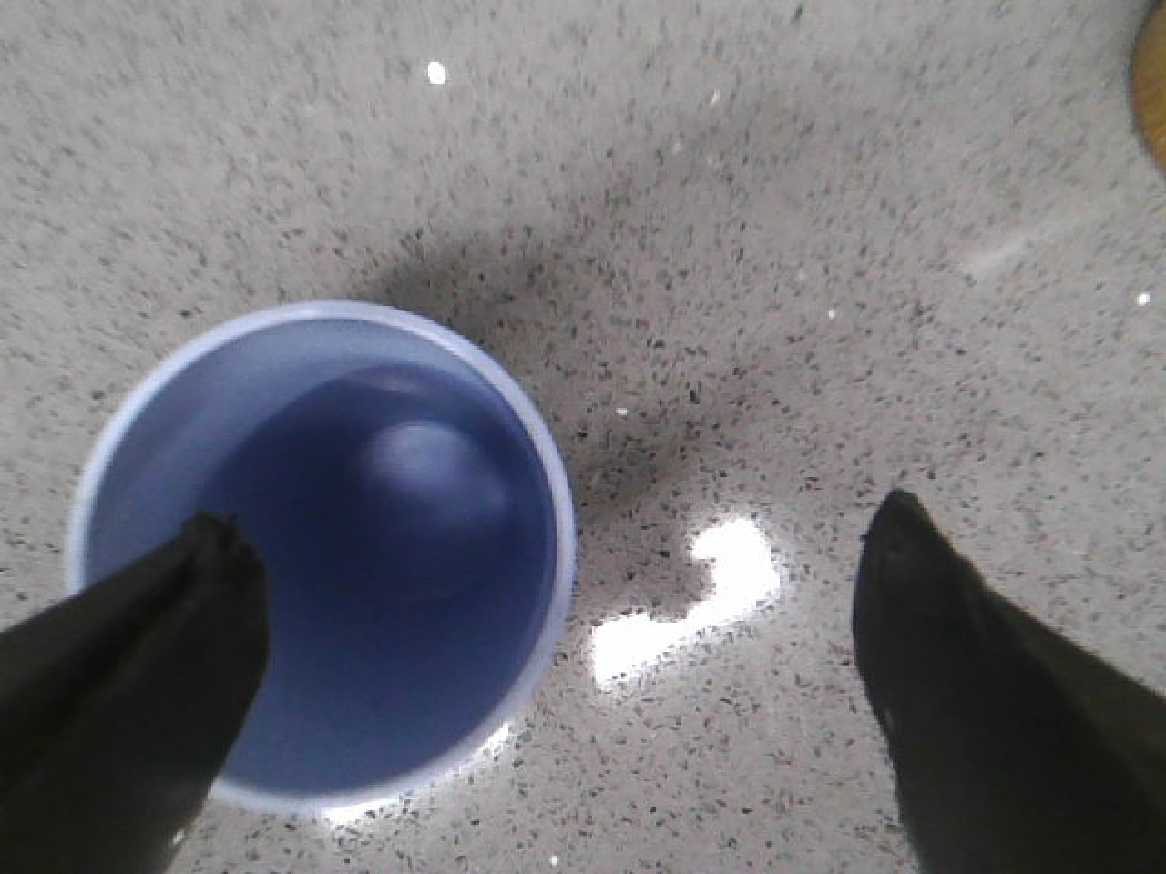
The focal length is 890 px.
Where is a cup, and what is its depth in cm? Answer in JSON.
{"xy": [387, 465], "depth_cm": 24.6}
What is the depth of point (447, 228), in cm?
25.3
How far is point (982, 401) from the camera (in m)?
0.25
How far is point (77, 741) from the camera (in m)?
0.07
